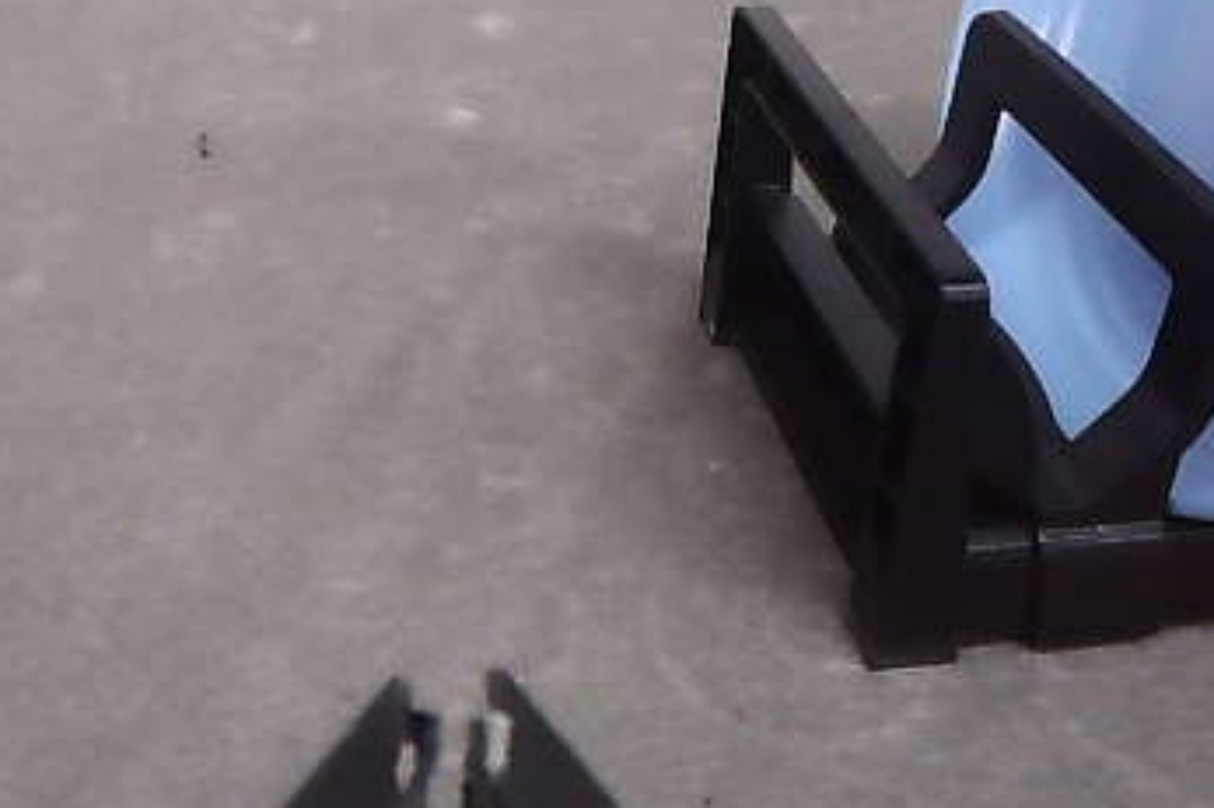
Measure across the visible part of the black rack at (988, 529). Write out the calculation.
Physical span ~ 9.8 cm
Edge pixels: (1110, 103), (1110, 641)
Span in the image = 641 - 103 = 538 px
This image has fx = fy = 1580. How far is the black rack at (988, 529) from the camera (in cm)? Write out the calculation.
Depth = focal length * physical span / span in the image = 1580 * 9.8 / 538 = 28.8 cm
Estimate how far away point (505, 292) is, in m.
0.394
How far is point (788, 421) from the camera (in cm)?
33.7
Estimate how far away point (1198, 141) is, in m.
0.332
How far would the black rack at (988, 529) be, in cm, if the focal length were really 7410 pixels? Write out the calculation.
Depth = focal length * physical span / span in the image = 7410 * 9.8 / 538 = 135.0 cm
